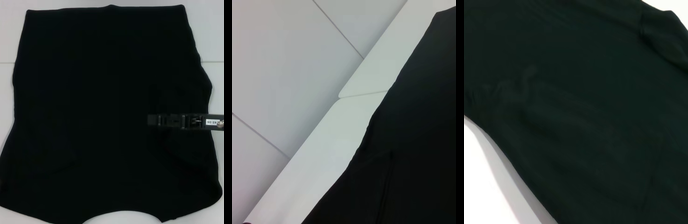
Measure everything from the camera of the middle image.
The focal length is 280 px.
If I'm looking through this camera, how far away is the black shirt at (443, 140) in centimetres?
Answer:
39.3
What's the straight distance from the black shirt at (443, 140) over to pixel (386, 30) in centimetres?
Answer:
62.1
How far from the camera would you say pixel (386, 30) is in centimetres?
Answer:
93.2
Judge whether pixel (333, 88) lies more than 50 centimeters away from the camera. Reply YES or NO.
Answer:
YES
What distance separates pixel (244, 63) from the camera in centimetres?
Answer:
75.3
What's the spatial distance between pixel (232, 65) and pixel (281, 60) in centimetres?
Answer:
12.8
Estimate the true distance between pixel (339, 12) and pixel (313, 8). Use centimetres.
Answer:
8.3
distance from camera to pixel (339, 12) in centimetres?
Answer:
87.7
